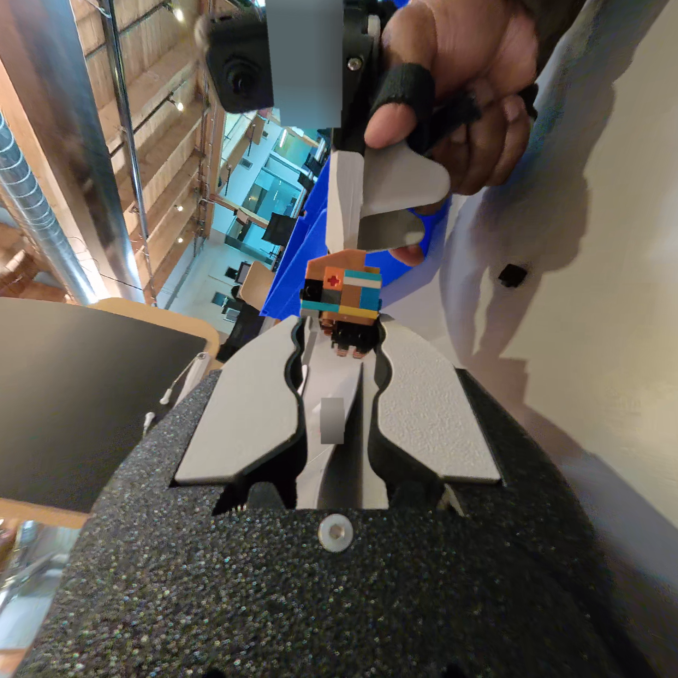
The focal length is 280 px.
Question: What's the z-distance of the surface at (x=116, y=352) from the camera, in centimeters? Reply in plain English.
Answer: Looking through the camera, the surface at (x=116, y=352) is about 47.7 cm away.

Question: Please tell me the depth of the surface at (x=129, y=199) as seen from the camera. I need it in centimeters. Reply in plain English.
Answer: Looking through the camera, the surface at (x=129, y=199) is about 443.5 cm away.

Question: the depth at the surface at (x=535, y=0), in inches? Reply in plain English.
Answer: The depth of the surface at (x=535, y=0) is 5.7 in.

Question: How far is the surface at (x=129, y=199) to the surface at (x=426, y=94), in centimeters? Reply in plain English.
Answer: The 3D distance between the surface at (x=129, y=199) and the surface at (x=426, y=94) comes to 581.1 cm.

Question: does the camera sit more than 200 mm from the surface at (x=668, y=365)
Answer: No.

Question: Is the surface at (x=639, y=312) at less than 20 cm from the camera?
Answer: Yes.

